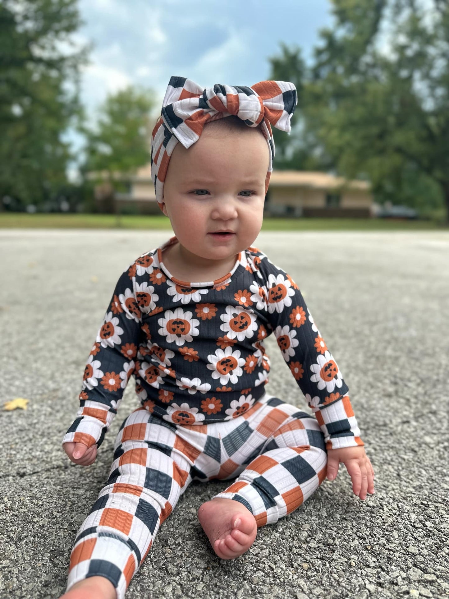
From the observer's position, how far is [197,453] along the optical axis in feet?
4.50

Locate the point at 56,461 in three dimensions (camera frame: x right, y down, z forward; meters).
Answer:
(-0.52, 0.50, 1.58)

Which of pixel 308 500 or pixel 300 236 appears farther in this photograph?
pixel 300 236

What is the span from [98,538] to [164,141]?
92 centimetres

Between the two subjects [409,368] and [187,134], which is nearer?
[187,134]

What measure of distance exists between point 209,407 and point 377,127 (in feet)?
70.6

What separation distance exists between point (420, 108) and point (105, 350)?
22337 mm

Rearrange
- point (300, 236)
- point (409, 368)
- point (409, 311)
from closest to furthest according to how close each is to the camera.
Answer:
point (409, 368), point (409, 311), point (300, 236)

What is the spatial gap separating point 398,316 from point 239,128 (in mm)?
2714

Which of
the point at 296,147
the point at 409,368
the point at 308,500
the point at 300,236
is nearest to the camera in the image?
the point at 308,500

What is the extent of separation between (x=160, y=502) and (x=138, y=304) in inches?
20.6

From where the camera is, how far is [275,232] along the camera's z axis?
14656 mm

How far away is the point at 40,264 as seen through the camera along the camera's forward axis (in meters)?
6.30

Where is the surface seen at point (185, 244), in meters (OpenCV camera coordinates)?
(-0.10, -0.14, 1.31)

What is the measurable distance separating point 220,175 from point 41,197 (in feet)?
99.1

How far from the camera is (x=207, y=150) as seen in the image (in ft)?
3.97

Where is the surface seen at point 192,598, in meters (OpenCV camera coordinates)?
(-0.06, 0.60, 1.03)

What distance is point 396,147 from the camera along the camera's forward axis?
20984 millimetres

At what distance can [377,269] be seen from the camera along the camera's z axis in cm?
618

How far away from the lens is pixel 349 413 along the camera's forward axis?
1.37m

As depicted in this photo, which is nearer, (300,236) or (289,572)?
(289,572)

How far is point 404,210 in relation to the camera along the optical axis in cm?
3378

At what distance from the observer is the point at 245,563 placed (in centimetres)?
113
